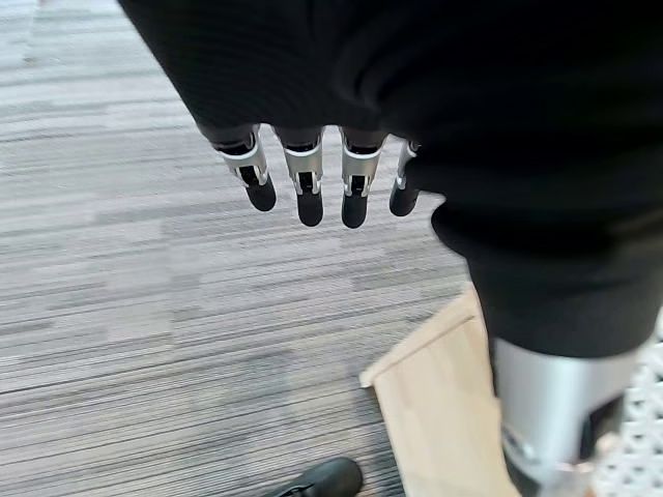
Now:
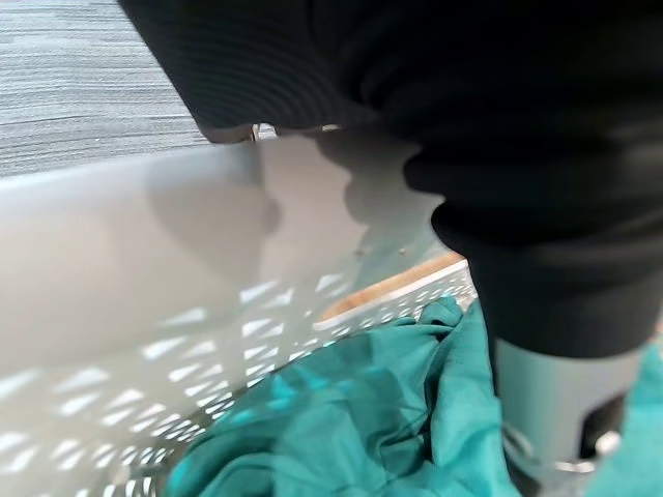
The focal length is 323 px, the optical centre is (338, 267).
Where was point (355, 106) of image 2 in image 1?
on the gripper
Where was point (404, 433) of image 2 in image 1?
out of view
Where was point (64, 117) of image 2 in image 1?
hidden
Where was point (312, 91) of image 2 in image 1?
on the gripper
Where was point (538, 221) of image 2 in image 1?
on the gripper
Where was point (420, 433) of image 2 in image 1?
out of view
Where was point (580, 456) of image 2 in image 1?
on the gripper
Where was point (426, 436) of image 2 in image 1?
out of view
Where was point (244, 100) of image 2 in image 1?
on the gripper
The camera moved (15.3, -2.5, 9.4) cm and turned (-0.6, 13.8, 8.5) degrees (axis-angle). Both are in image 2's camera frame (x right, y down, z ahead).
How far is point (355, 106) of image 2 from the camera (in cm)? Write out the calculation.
Match in image 1: it moves with the camera, so can't triangulate
Estimated depth ≈ 7.7 cm
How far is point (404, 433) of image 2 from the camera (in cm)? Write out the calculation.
Match in image 1: out of view, so can't triangulate
Estimated depth ≈ 17.6 cm
